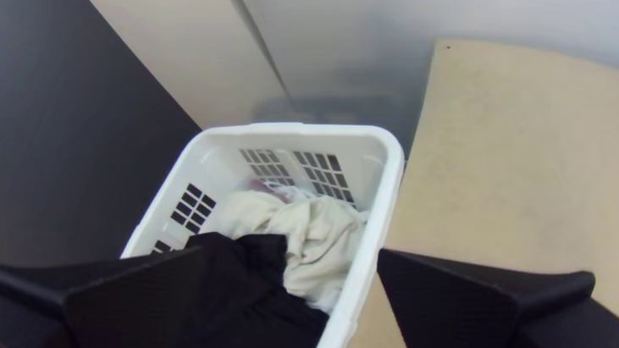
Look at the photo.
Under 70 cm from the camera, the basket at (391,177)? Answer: yes
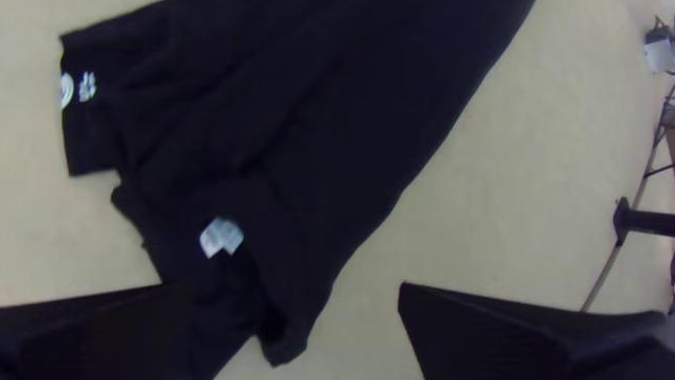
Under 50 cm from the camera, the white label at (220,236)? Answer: yes
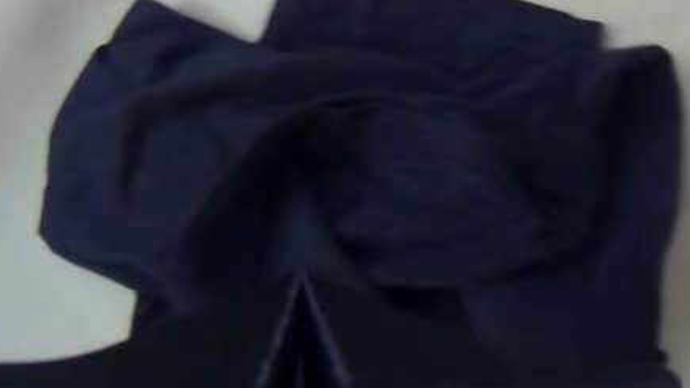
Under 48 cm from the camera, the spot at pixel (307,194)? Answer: yes
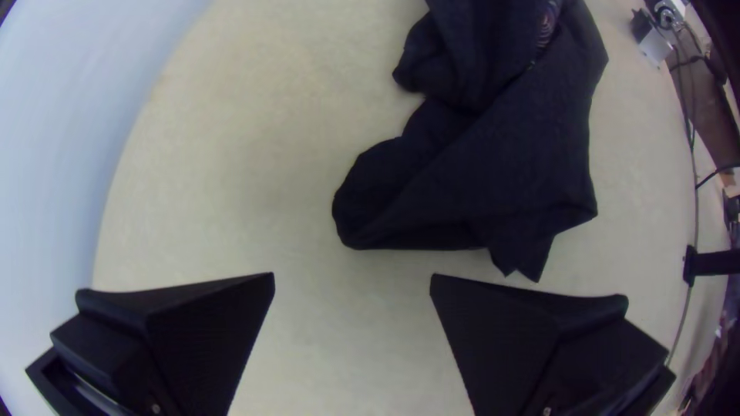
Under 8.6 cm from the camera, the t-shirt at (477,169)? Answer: no
